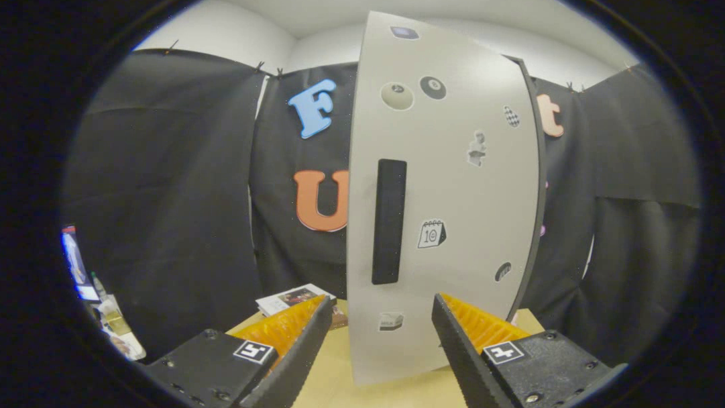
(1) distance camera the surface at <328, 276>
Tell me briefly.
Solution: Along the camera's viewing axis, the surface at <328, 276> is 956 millimetres out.
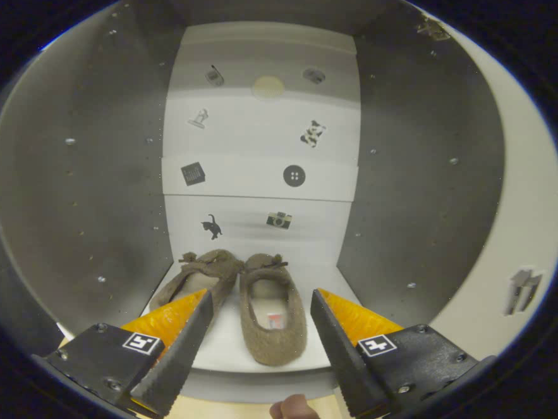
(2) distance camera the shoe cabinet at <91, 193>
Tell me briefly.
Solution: Along the camera's viewing axis, the shoe cabinet at <91, 193> is 132 millimetres out.
